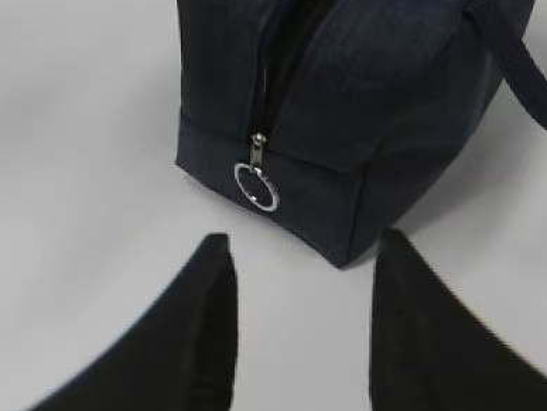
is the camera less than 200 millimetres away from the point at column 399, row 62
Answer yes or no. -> No
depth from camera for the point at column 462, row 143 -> About 361 millimetres from the camera.
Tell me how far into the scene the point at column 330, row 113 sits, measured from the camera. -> I'd estimate 292 millimetres.
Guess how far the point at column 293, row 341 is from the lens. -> It's about 388 millimetres away.
